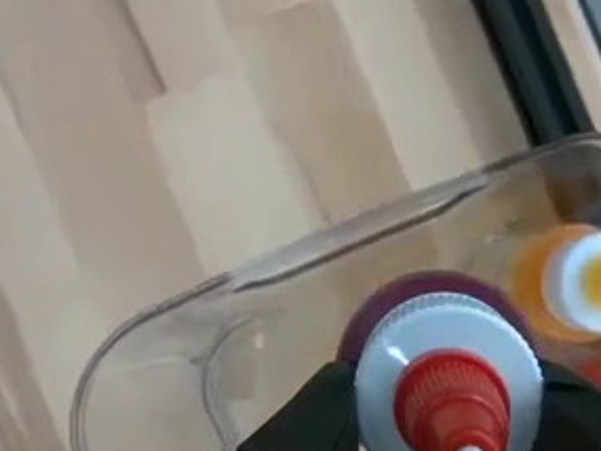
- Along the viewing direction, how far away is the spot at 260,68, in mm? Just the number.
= 280
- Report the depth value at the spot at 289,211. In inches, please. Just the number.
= 10.8
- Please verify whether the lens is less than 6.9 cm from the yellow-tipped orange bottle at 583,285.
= no
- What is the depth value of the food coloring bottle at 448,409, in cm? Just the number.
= 8.2
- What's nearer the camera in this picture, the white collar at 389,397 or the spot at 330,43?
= white collar at 389,397
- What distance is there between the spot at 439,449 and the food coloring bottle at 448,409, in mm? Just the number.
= 5
